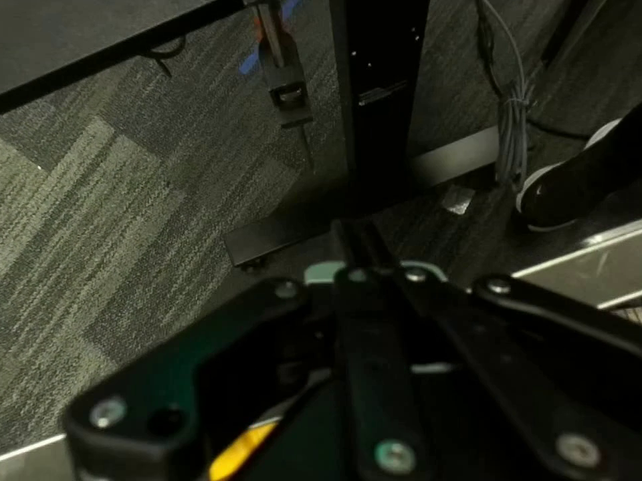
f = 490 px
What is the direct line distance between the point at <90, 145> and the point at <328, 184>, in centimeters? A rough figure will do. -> Straight line: 56 cm.
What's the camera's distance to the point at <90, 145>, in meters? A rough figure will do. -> About 1.08 m.
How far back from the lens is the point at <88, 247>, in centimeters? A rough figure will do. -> Estimated at 101 cm.
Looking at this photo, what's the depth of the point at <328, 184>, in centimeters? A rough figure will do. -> Close to 98 cm.
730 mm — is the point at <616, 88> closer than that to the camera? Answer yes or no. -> no
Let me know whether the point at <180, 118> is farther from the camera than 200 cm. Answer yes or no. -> no
